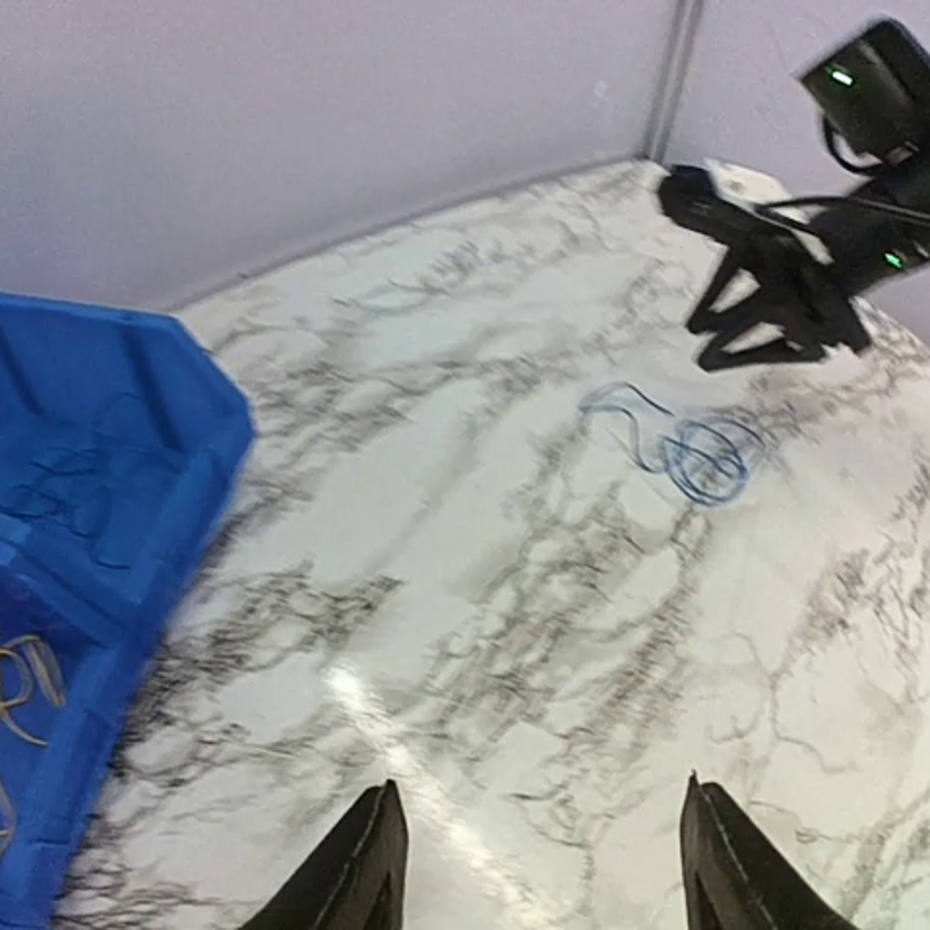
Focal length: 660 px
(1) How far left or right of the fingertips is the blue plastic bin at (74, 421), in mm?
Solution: 329 mm to the left
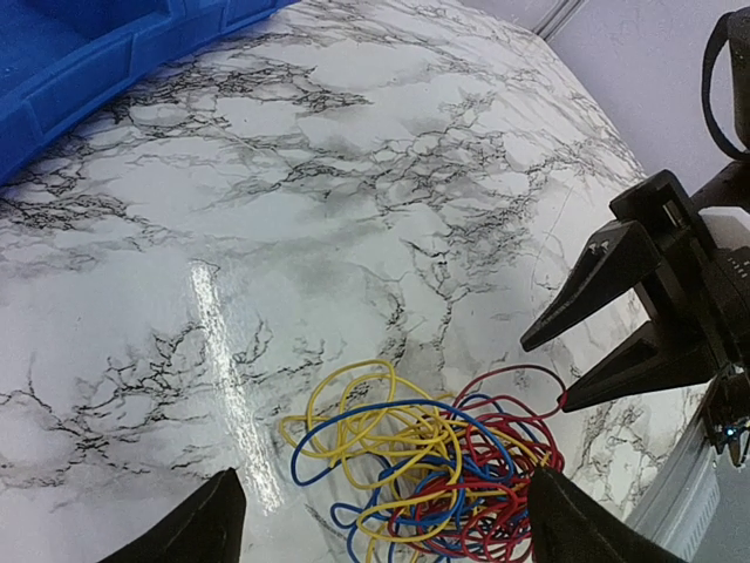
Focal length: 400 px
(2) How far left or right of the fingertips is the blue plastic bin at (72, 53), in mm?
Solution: 158 mm to the left
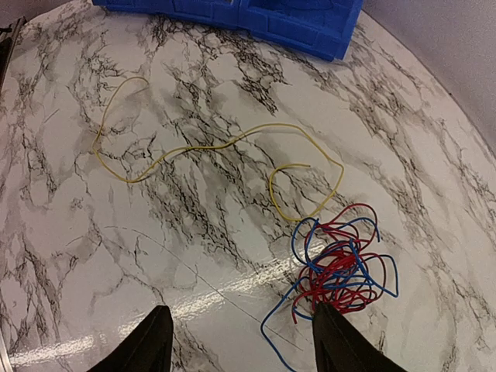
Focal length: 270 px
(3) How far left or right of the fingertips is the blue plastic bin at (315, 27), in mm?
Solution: 94 mm to the right
